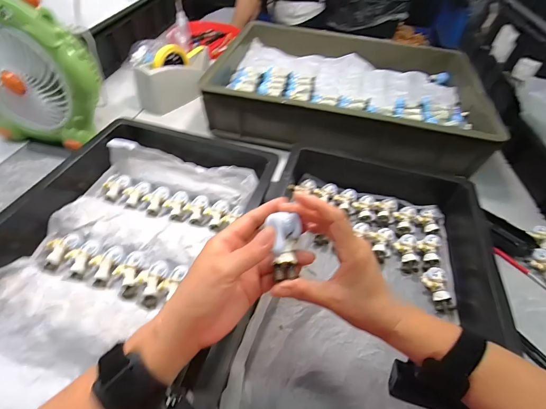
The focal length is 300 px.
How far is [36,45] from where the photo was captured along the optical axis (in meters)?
0.458

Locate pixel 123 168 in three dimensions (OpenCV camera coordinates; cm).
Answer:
(-25.8, -6.2, 51.2)

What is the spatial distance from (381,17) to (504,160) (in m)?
1.376

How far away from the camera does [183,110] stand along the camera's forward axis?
678 millimetres

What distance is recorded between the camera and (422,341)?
265 millimetres

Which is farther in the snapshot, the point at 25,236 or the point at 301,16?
the point at 301,16

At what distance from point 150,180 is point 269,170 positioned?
0.691ft

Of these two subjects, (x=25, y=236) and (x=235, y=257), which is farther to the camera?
(x=25, y=236)

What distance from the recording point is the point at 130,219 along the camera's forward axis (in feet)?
1.477

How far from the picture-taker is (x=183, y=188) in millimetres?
507

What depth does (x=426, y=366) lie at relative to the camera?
27.8 centimetres

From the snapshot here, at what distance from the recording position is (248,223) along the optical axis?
0.909ft

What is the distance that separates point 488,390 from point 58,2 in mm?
1357

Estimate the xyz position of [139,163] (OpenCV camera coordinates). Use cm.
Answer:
(-22.8, -7.1, 51.0)

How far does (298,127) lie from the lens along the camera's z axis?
600mm

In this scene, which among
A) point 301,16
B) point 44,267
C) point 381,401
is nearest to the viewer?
point 381,401

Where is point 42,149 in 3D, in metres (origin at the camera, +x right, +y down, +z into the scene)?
(-0.451, -0.107, 0.581)

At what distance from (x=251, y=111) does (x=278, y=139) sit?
7.9 centimetres

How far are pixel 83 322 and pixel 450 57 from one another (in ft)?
3.053

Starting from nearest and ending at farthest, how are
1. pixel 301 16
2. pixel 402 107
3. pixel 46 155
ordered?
1. pixel 46 155
2. pixel 402 107
3. pixel 301 16

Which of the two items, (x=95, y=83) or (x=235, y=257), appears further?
(x=95, y=83)

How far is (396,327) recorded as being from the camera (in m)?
0.268

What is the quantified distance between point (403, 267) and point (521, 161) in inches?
14.74
